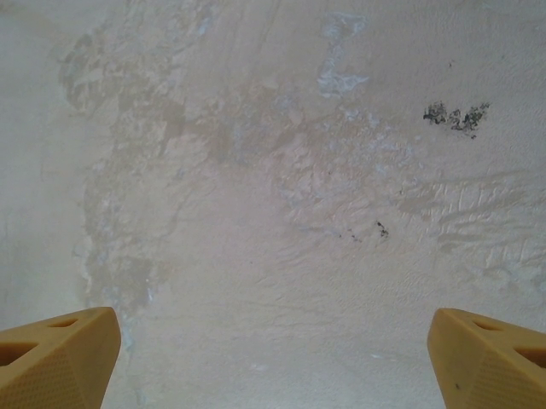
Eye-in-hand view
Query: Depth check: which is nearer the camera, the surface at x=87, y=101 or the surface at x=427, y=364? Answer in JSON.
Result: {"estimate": "surface at x=427, y=364"}
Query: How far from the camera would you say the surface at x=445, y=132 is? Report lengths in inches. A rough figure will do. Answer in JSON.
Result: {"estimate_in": 7}
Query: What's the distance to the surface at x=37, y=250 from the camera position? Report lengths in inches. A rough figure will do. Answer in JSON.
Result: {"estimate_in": 13}
